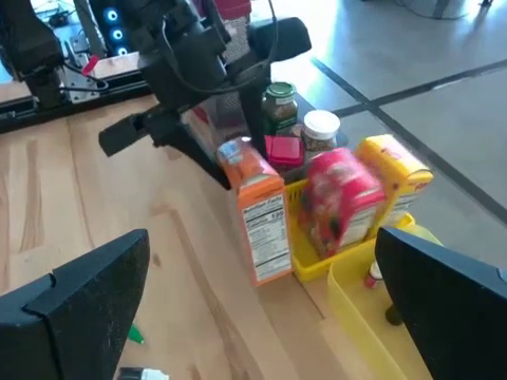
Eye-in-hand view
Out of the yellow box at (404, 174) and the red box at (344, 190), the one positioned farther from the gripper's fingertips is the yellow box.
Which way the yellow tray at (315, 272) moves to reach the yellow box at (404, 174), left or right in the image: right.
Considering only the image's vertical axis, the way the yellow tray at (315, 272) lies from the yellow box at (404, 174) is down.
